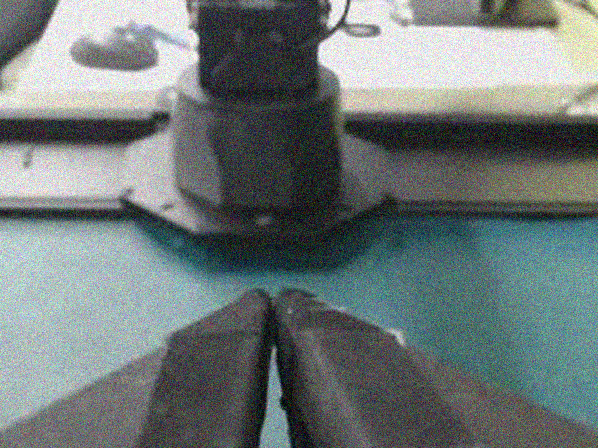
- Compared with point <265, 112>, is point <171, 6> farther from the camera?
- Yes.
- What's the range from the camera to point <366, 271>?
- That's 29.1 in.
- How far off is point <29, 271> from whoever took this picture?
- 29.1 in.
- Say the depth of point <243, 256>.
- Maybe 29.8 in.
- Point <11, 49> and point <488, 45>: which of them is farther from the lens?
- Farther: point <11, 49>
